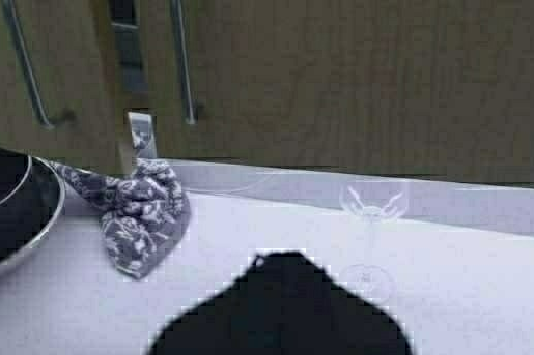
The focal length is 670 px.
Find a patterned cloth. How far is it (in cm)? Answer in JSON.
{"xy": [143, 206], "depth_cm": 84.5}
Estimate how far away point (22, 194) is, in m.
0.739
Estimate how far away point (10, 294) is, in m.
0.774
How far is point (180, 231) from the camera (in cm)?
84.1
